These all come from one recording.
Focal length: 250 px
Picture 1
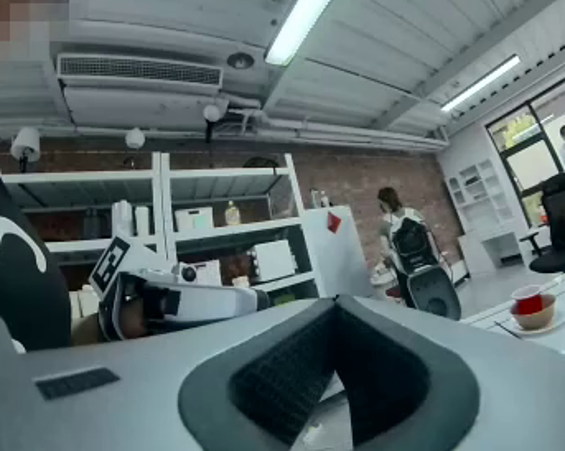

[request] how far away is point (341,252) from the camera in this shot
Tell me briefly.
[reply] From the viewpoint of this photo, point (341,252) is 2.05m away.
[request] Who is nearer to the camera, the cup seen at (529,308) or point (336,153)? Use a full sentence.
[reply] Between the cup seen at (529,308) and point (336,153), the one more in the foreground is the cup seen at (529,308).
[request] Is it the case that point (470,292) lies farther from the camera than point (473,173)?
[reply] no
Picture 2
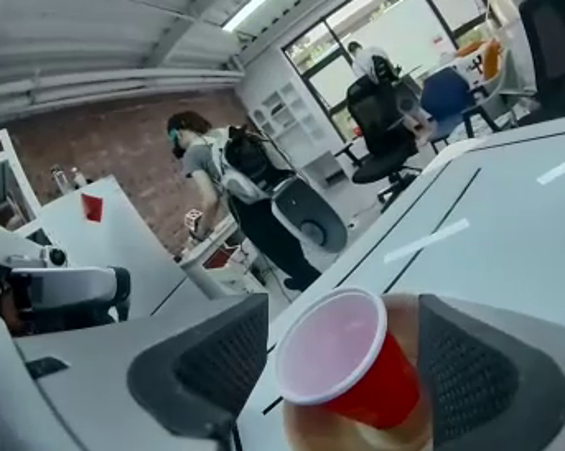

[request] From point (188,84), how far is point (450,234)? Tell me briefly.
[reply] The distance of point (188,84) from point (450,234) is about 3.67m.
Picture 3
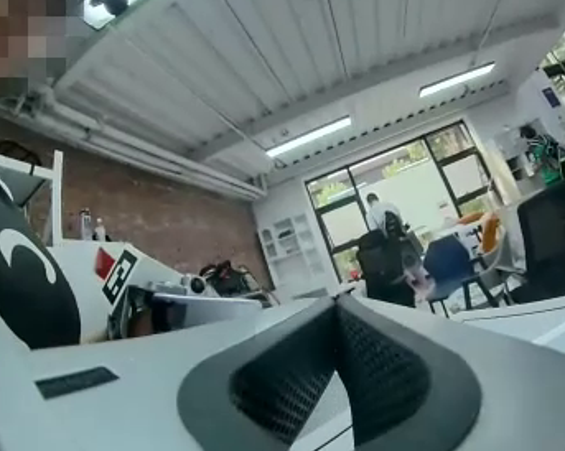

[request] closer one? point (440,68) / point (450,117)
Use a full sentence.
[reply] In the comparison between point (440,68) and point (450,117), the closer to the camera is point (440,68).
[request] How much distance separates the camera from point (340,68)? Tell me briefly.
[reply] The range from the camera to point (340,68) is 2.34m.
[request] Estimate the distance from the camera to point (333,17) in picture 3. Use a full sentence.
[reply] Point (333,17) in picture 3 has a depth from the camera of 1.64m.
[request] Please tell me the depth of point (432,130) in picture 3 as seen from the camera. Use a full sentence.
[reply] The range from the camera to point (432,130) in picture 3 is 3.91m.
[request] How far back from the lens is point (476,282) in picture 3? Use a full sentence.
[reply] From where the picture was taken, point (476,282) in picture 3 is about 1.17m away.
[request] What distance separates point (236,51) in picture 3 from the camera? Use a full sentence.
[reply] Point (236,51) in picture 3 has a depth from the camera of 1.87m.
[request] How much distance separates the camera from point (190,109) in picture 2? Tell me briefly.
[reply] Measured from the camera, point (190,109) in picture 2 is 3.21m away.
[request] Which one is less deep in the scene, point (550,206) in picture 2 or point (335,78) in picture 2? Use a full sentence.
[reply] Between point (335,78) in picture 2 and point (550,206) in picture 2, the nearer to the camera turns out to be point (550,206) in picture 2.
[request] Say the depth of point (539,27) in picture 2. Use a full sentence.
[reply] The image puts point (539,27) in picture 2 at a depth of 0.34m.
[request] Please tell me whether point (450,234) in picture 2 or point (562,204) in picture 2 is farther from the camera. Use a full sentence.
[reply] Of the pair point (450,234) in picture 2 and point (562,204) in picture 2, the one farther out is point (450,234) in picture 2.
